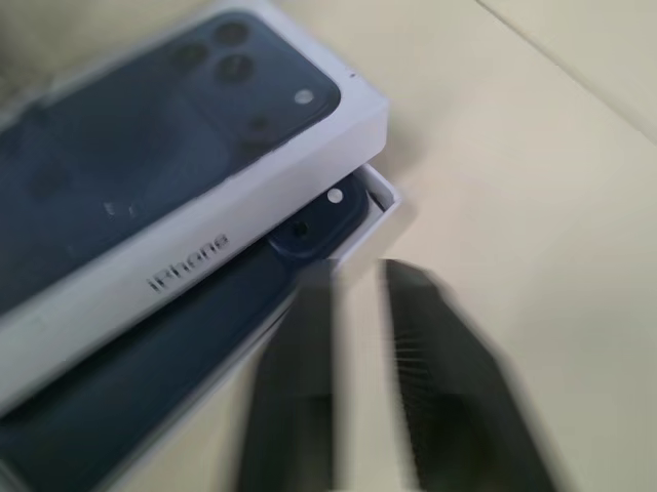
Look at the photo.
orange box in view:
0.
estimated depth of pixel (164, 306):
15.3 cm.
camera distance difference the white box located at (379, 191) vs pixel (330, 287):
10.6 cm.
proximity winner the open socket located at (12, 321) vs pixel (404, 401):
No open socket visible.
